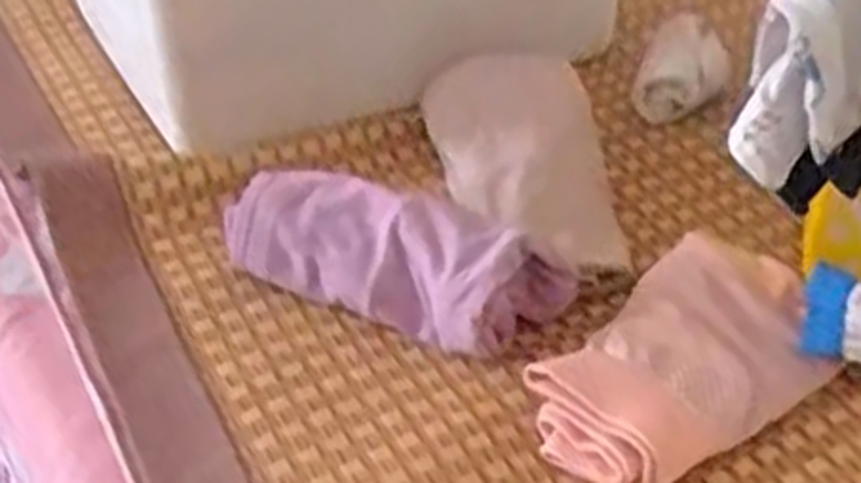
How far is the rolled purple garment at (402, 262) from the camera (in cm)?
64.6
